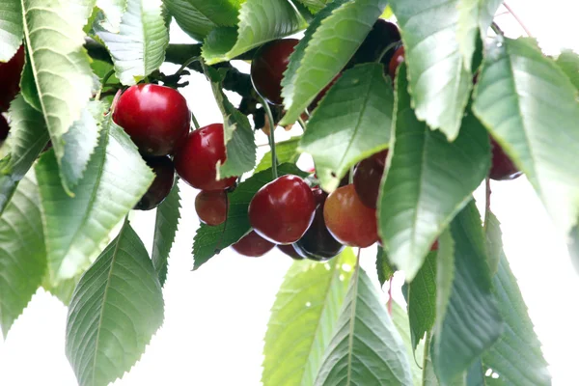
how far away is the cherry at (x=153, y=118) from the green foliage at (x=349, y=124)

~9.7 cm

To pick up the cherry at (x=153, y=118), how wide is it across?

~2.5 cm

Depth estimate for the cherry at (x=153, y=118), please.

~40.7 cm

